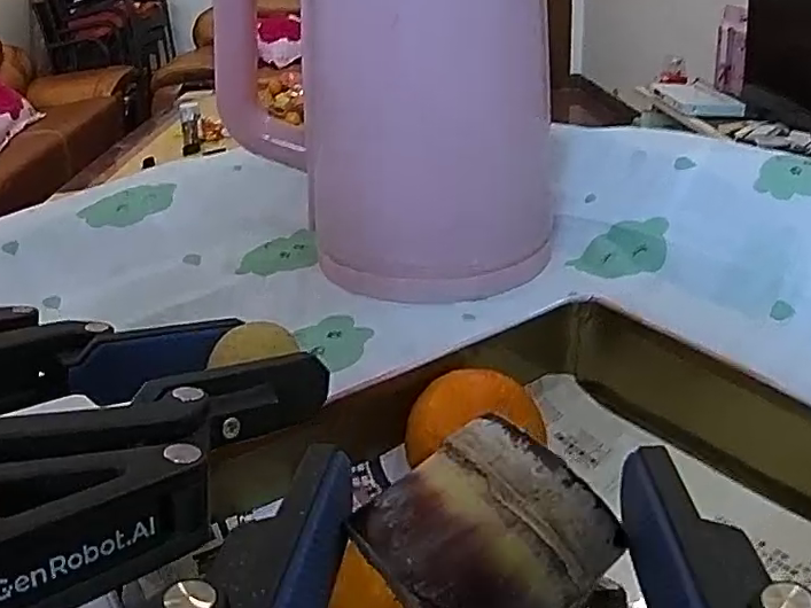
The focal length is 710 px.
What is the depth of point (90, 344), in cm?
15.8
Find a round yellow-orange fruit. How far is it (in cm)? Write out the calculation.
Location: (470, 394)
Edge pixels: (407, 423), (534, 400)
Span in pixels = √((534 − 407)² + (423 − 400)²) = 129 px
Real span ≈ 4.1 cm
Depth = focal length × real span / span in pixels = 710 × 4.1 / 129 = 22.6 cm
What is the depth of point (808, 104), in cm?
182.8
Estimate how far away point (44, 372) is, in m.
0.154
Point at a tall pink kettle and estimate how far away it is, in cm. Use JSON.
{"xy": [419, 146], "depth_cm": 33.4}
